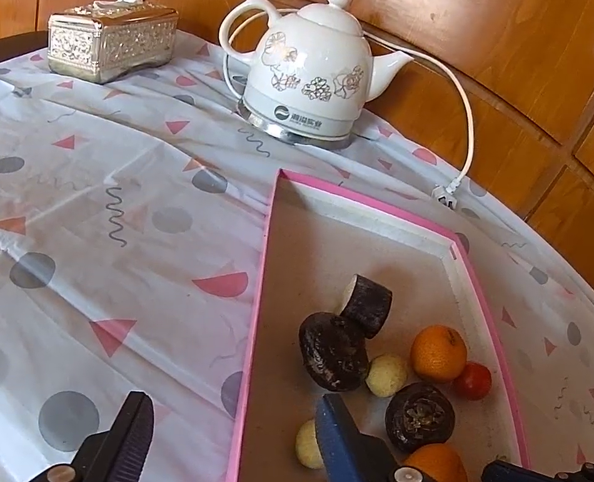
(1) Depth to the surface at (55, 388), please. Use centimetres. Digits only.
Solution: 14.6
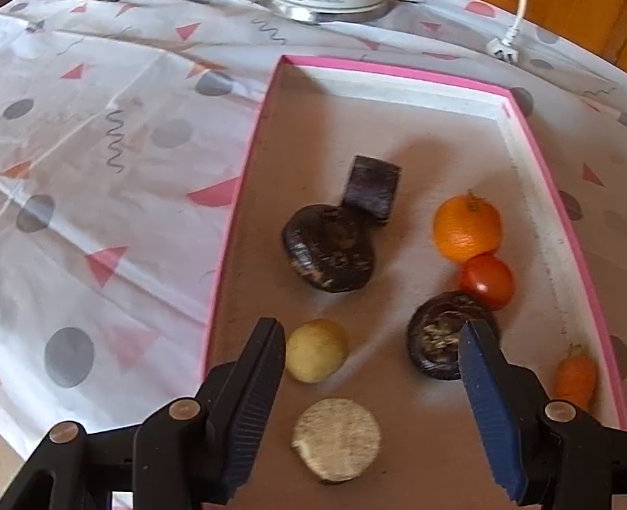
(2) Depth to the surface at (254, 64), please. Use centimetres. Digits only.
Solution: 32.1
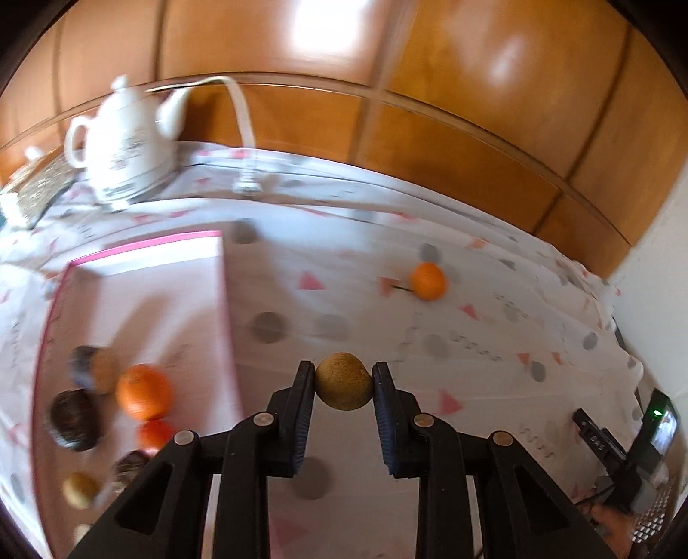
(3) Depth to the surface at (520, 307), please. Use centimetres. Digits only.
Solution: 30.7
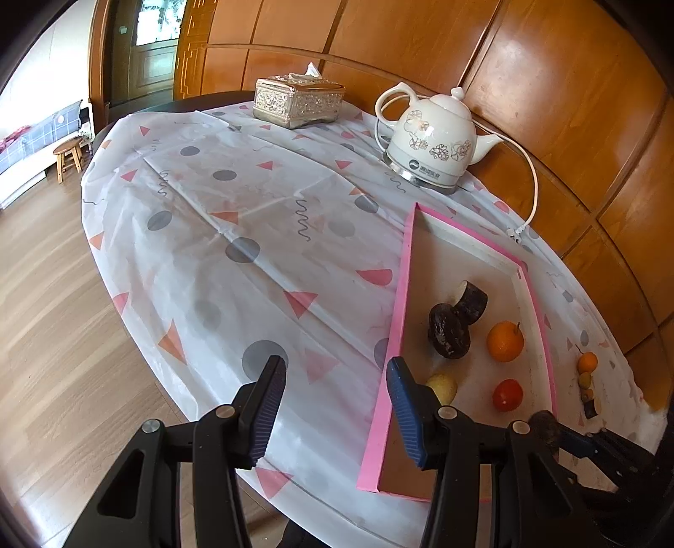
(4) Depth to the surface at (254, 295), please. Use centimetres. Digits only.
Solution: 18.5
